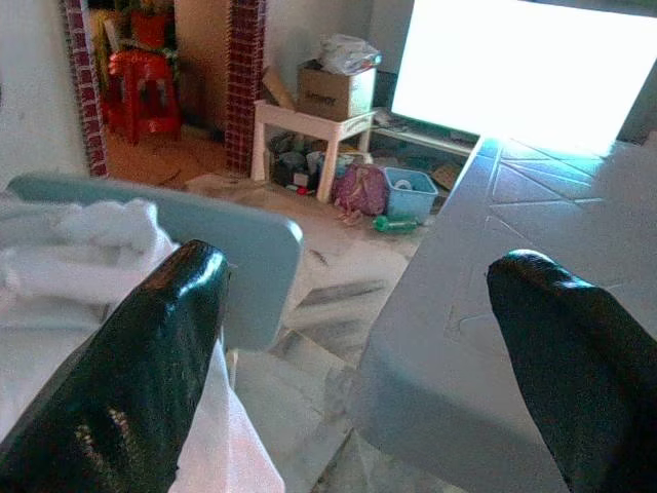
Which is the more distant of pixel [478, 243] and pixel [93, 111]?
pixel [93, 111]
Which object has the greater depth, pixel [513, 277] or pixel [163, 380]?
pixel [513, 277]
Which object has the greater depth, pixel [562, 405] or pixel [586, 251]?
pixel [586, 251]
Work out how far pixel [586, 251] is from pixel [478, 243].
about 8.9 cm
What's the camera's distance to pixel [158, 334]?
about 6.6 cm
